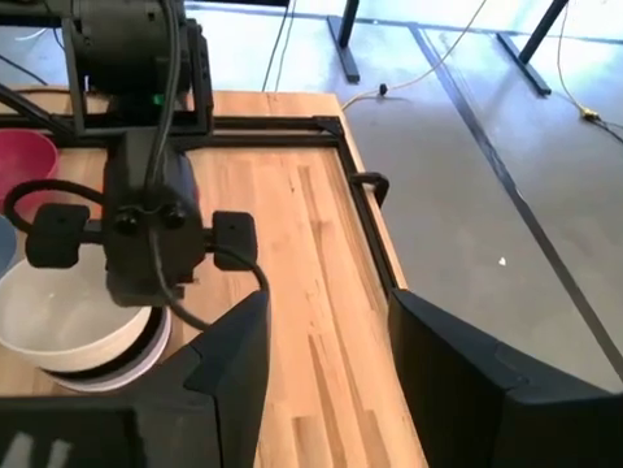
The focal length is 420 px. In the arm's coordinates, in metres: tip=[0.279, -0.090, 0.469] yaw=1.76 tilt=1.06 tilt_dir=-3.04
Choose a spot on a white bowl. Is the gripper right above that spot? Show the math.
White bowl: pixel (53, 324)
Spot straight below the gripper: below the image
Gap right in the image ≈ -0.204 m
Gap up in the image ≈ 0.143 m
Image right, in the arm's axes = (cos(yaw), sin(yaw)) = (cos(1.76), sin(1.76)) = (-0.188, 0.982)
Image up, in the arm's axes = (-sin(yaw), cos(yaw)) = (-0.982, -0.188)
Move = gap right * image right + gap up * image up = -0.204 * (-0.188, 0.982) + 0.143 * (-0.982, -0.188) = (-0.102, -0.227) m
New position = tip + move = (0.279, -0.090) + (-0.102, -0.227) = (0.177, -0.317) m
Distance to move = sqrt((-0.102)^2 + (-0.227)^2) = 0.249 m
Lined up (within 0.02 m)? 0.249 >= 0.02, so no
